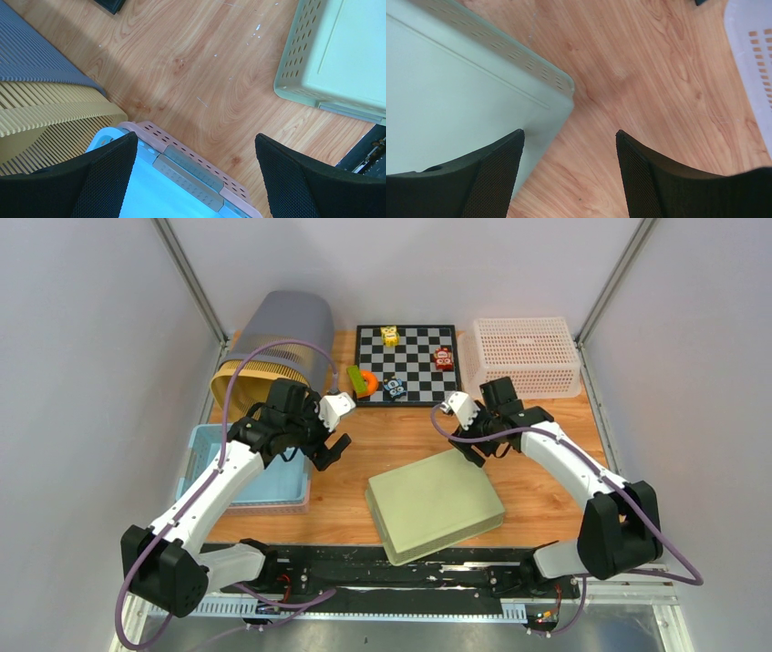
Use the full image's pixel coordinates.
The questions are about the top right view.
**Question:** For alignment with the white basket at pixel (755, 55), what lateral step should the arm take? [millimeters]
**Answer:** right 219mm

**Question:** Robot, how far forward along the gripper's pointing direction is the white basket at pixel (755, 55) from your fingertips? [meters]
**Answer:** around 0.119m

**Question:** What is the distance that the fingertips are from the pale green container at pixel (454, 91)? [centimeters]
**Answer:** around 8.6cm

